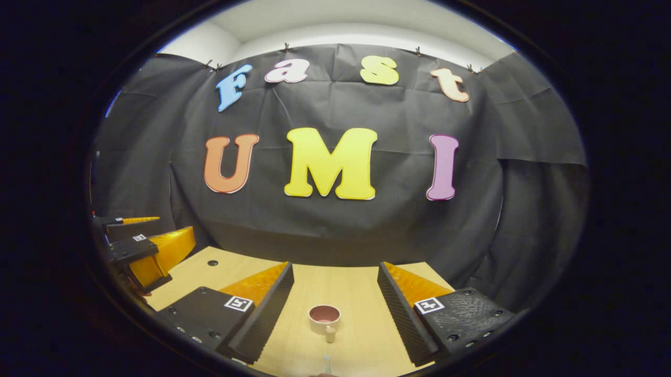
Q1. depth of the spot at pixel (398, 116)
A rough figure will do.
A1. The depth is 67 centimetres.

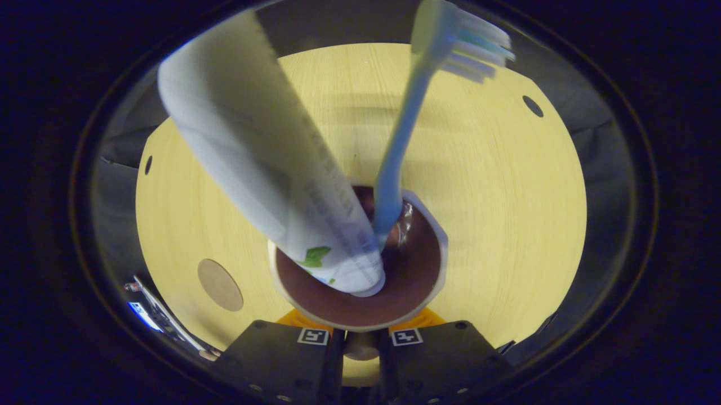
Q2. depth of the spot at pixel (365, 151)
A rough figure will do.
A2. The depth is 17 centimetres.

